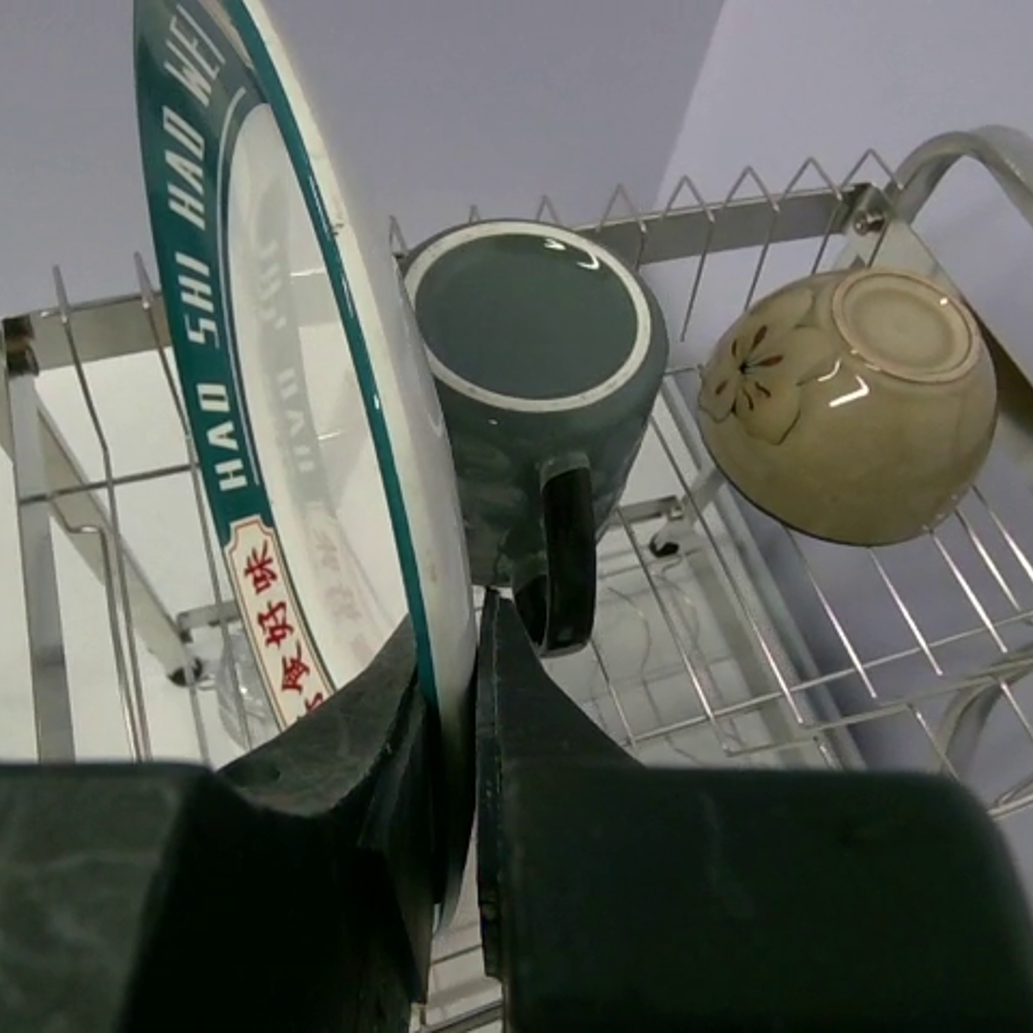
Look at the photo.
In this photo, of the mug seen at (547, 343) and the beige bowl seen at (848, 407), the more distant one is the beige bowl.
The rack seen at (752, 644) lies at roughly 627 millimeters from the camera.
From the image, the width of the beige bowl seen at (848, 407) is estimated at 102 millimeters.
